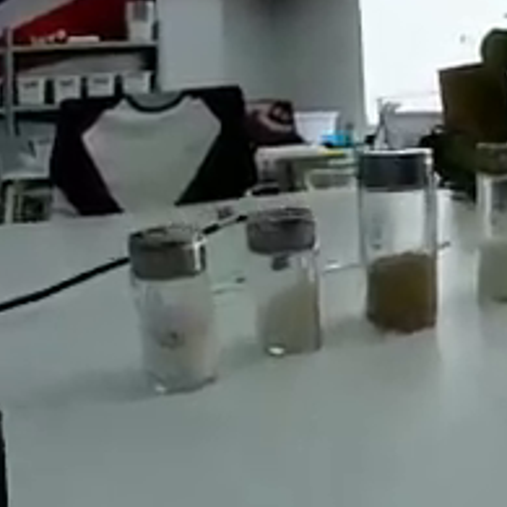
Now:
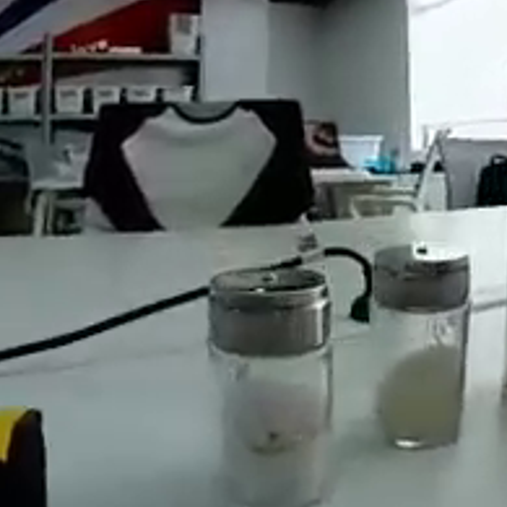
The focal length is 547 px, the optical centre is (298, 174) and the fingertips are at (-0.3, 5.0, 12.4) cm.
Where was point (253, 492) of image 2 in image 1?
[164, 375]
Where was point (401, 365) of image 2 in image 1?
[275, 296]
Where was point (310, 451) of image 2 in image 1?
[203, 346]
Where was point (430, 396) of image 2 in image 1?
[295, 319]
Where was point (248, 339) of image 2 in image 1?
[157, 268]
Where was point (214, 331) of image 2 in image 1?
[133, 266]
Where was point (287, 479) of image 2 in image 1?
[187, 364]
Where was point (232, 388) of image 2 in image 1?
[148, 306]
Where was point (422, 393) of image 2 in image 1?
[290, 314]
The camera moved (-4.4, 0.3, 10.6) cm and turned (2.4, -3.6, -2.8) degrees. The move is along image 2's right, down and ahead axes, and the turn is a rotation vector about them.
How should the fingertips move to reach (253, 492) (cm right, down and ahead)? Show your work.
Match in image 1: (164, 375)
Lens distortion: too large to triangulate
Depth ≈ 17.6 cm
Right of the camera ≈ -1.7 cm
Down from the camera ≈ 11.7 cm
Offset = (right, down, depth) - fingertips = (-1.7, 11.7, 17.6) - (-0.3, 5.0, 12.4) = (-1.4, 6.7, 5.2) cm
Between the fingers? no
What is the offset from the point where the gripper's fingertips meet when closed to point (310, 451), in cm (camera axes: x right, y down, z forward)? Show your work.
Match in image 1: (203, 346)
Lens distortion: too large to triangulate
Depth ≈ 17.8 cm
Right of the camera ≈ 0.4 cm
Down from the camera ≈ 9.9 cm
Offset = (right, down, depth) - fingertips = (0.4, 9.9, 17.8) - (-0.3, 5.0, 12.4) = (0.7, 4.9, 5.4) cm
Between the fingers? no
